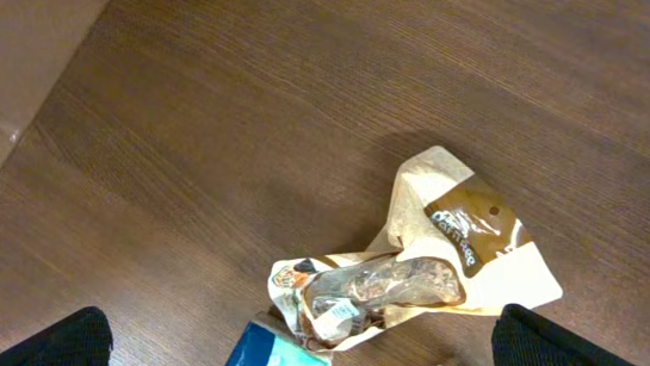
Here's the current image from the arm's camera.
How far is the surface at (200,106) from where the picture was taken in centimetres? 40.0
For the surface at (135,95) and the surface at (418,159), whose distance to the camera is larger? surface at (135,95)
Please give distance of the surface at (200,106) from the surface at (80,62). In centimetres, please. 15.6
